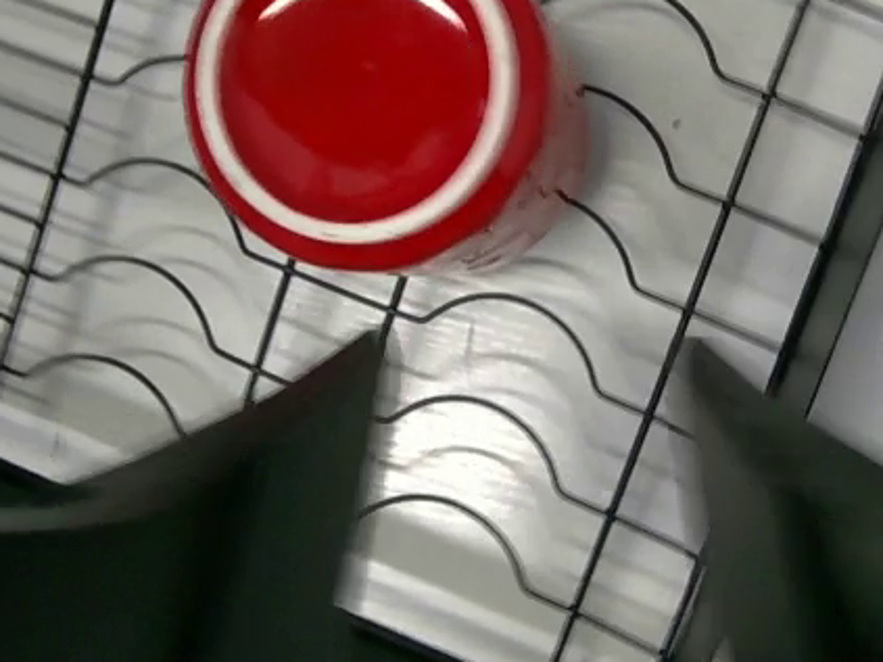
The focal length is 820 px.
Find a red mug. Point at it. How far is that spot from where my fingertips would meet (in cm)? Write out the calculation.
Where the fingertips would meet: pixel (532, 351), depth ≈ 14.9 cm
Red mug: pixel (385, 97), depth ≈ 17.3 cm
Ahead = object depth − fingertip depth = 17.3 − 14.9 = 2.4 cm
Right of the fingertips ≈ -3.2 cm
Down from the fingertips ≈ -5.1 cm
Straight-line distance = √(ahead² + right² + down²) = √(2.4² + (-3.2)² + (-5.1)²) = 6.5 cm
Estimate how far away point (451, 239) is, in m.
0.176
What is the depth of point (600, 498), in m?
0.282
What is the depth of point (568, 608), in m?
0.285
